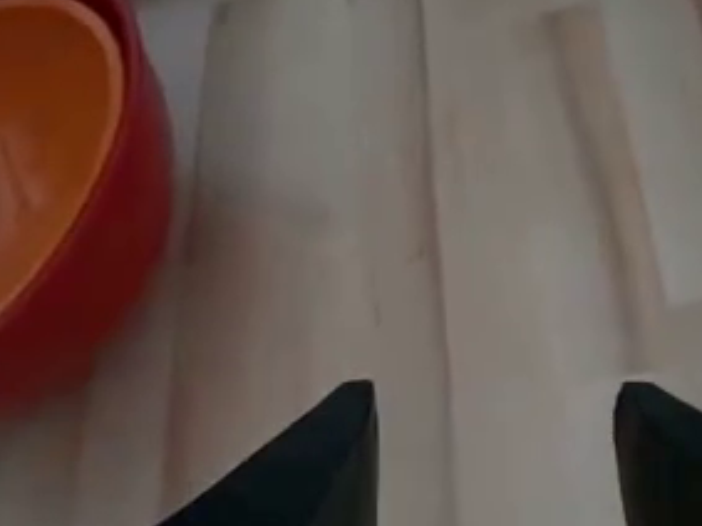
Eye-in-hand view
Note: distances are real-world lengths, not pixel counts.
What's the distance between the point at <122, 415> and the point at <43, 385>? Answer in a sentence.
The estimated distance from the point at <43, 385> to the point at <122, 415> is 6.2 cm.
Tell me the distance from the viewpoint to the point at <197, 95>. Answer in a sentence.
From the lens, the point at <197, 95> is about 48.6 cm away.
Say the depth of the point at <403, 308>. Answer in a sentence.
The distance from the camera to the point at <403, 308> comes out to 36.3 cm.
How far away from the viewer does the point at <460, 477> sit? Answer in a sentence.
In this image, the depth of the point at <460, 477> is roughly 31.6 cm.
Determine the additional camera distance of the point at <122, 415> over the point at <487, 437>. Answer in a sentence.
Relative to the camera, the point at <122, 415> is deeper than the point at <487, 437> by 7.5 cm.
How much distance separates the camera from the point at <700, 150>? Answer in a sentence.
The point at <700, 150> has a depth from the camera of 34.3 cm.
